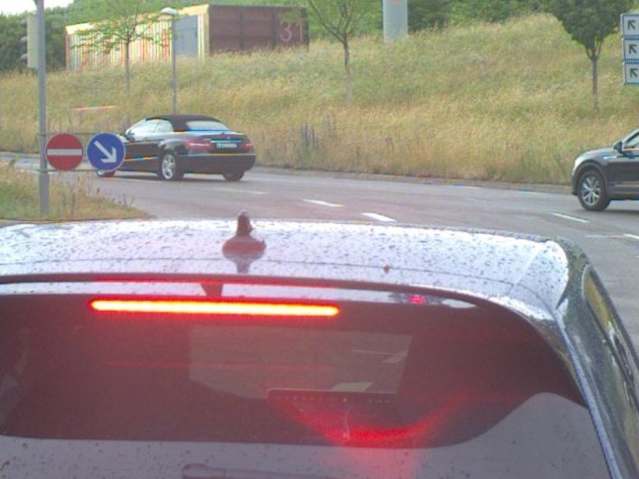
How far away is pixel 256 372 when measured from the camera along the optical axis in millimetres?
4975

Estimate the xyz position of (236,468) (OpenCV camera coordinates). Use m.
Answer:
(-0.13, 0.35, 4.87)

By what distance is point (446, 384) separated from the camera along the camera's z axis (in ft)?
16.3

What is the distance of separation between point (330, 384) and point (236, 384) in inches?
5.9

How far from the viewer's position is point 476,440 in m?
4.84

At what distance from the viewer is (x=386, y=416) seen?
16.0ft

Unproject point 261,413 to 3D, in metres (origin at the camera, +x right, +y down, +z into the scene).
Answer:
(-0.09, 0.26, 4.79)

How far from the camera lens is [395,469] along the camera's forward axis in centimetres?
511

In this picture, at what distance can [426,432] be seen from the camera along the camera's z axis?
4.86 metres

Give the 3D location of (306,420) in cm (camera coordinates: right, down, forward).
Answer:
(-2, 28, 486)

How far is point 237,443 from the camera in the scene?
4.93 m

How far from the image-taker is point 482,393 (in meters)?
4.94

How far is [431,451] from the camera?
4853mm
